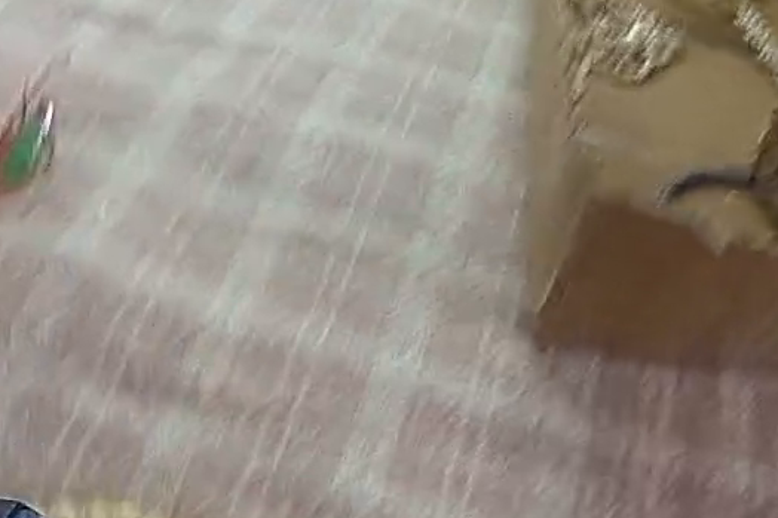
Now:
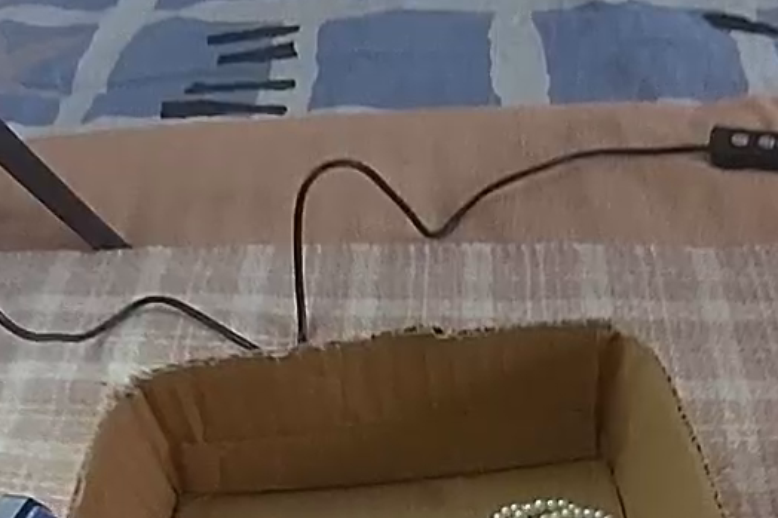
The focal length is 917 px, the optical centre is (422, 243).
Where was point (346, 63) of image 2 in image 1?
out of view
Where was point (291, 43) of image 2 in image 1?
out of view
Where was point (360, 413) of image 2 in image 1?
out of view
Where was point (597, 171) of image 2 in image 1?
out of view
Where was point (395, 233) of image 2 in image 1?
out of view
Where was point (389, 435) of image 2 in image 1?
out of view
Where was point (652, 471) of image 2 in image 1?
out of view
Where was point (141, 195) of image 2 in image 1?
out of view
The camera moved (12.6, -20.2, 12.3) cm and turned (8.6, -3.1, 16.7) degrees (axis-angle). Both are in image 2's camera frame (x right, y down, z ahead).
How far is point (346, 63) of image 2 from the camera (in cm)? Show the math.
Same point in image 1: out of view, so can't triangulate
Depth by eye ≈ 56.8 cm
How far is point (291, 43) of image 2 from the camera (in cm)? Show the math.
Same point in image 1: out of view, so can't triangulate
Depth by eye ≈ 59.7 cm
